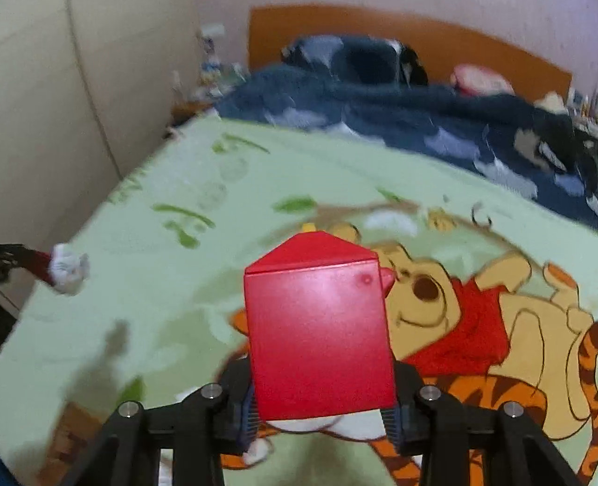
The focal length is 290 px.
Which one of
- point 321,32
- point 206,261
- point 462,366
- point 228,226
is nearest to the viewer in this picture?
point 462,366

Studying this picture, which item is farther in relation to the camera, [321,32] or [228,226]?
[321,32]

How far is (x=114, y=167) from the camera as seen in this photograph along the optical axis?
3.991 ft

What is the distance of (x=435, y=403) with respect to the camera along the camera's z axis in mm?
66

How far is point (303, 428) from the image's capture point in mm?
333

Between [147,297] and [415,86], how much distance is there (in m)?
1.207

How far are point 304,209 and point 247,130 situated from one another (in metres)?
0.446

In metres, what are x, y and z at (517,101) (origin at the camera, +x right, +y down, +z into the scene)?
(0.973, -0.676, 0.908)

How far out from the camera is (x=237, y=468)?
0.962 feet

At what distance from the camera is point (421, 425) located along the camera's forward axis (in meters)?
0.063

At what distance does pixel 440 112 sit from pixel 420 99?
9.4cm

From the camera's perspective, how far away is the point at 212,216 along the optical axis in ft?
2.015

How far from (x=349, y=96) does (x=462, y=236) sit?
0.807 m

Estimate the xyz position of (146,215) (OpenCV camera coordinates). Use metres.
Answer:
(-0.369, -0.070, 0.622)

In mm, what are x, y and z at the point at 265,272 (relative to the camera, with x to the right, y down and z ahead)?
(-9, 8, 79)

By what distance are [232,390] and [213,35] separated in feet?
6.542

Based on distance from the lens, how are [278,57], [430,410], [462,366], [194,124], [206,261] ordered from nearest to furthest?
[430,410]
[462,366]
[206,261]
[194,124]
[278,57]

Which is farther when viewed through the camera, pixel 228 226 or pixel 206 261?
pixel 228 226

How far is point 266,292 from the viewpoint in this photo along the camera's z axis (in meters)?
0.078

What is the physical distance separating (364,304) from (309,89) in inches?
50.71

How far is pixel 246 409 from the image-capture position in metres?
0.074

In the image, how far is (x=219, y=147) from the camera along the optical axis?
81.4 cm

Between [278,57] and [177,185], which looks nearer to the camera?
[177,185]
